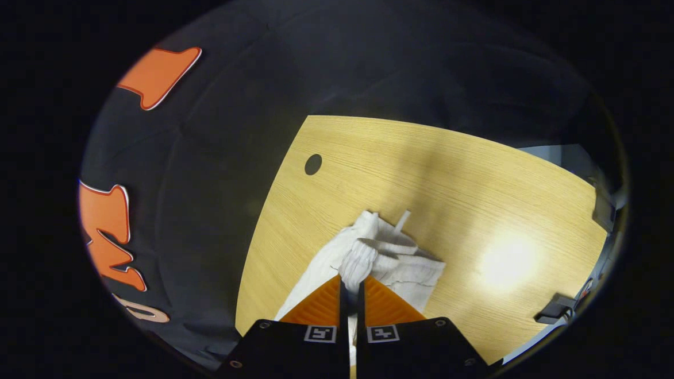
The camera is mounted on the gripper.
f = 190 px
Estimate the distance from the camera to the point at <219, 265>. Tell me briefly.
Around 42 centimetres.
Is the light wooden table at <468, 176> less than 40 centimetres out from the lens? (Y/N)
Y.
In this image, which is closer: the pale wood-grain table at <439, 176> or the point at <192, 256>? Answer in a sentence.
The pale wood-grain table at <439, 176> is nearer.
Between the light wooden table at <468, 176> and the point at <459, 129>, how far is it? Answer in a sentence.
I get 51 centimetres.
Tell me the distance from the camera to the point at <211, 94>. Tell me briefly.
24 centimetres, roughly.
